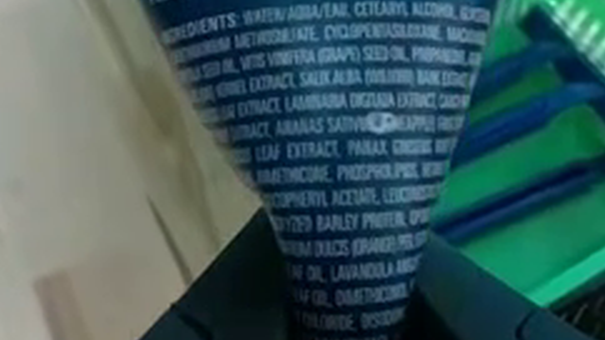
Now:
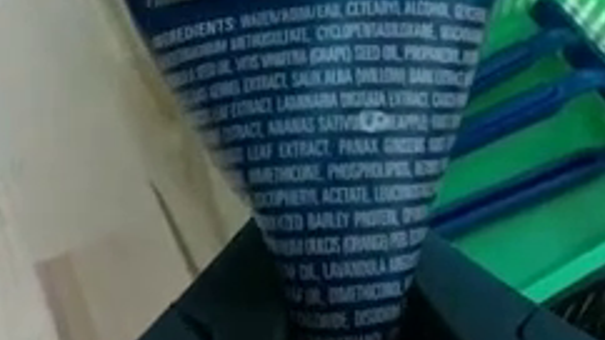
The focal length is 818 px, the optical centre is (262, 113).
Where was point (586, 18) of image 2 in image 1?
[576, 31]
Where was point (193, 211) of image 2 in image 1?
[190, 227]
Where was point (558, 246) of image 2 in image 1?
[552, 256]
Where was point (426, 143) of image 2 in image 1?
moved
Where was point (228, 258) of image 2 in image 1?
on the gripper
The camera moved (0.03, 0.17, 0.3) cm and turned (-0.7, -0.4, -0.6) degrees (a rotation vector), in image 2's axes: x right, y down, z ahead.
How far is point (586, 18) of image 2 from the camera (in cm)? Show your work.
Same point in image 1: (576, 31)
Lens distortion: small
Corrected for the turn = (576, 31) rotated by (0.7, 0.4, 0.6) degrees = (584, 24)
Parallax in y = 24 − 18 = 6 px, too small to triangulate
Depth by eye ≈ 30.4 cm
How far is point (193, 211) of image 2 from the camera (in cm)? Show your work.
Same point in image 1: (190, 227)
Lens distortion: small
Corrected for the turn = (190, 227) rotated by (0.7, 0.4, 0.6) degrees = (195, 216)
Parallax in y = 216 − 211 = 5 px, too small to triangulate
Depth by eye ≈ 26.8 cm
